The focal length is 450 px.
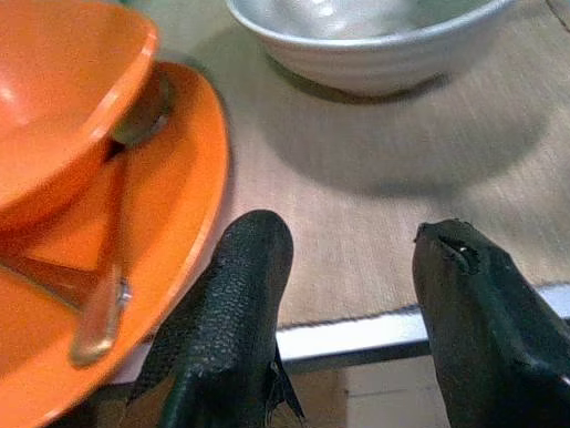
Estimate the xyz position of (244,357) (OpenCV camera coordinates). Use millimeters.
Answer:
(-5, 19, 62)

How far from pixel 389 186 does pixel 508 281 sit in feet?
0.449

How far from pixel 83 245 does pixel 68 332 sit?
4.2 centimetres

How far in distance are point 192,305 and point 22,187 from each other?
127 mm

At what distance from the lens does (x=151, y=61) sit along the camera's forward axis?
0.197 m

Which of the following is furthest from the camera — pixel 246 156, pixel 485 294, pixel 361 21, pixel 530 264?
pixel 361 21

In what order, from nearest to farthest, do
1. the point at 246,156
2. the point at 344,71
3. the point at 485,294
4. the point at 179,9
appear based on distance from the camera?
1. the point at 485,294
2. the point at 344,71
3. the point at 246,156
4. the point at 179,9

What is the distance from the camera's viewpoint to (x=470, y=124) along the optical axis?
21.4cm

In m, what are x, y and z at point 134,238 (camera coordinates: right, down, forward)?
(-0.068, 0.011, 0.208)

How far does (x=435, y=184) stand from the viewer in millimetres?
197

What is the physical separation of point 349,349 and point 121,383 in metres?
0.086

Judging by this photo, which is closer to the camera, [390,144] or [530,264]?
[530,264]

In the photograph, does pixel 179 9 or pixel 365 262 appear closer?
pixel 365 262

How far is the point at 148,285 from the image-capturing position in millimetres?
190

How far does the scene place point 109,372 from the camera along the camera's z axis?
0.167 m

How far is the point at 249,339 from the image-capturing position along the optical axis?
2.52 inches

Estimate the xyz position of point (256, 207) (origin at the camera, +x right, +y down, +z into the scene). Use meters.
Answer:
(-0.013, -0.003, 0.212)

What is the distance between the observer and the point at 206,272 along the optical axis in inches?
2.97

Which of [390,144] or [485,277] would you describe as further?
[390,144]

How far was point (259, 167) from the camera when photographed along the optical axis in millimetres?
227

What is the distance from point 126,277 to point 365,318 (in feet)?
0.332

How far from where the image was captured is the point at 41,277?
0.205 m

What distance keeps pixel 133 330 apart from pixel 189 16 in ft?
0.829
